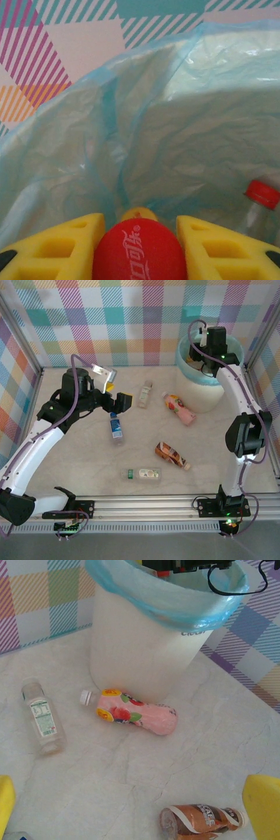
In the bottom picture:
### left/right distance from the fingertips to the pink bottle at (139, 715)
Tell me briefly.
From here, 25mm right.

### What forward advance puts the fingertips level with the pink bottle at (139, 715)? Tell me briefly.
Still 338mm.

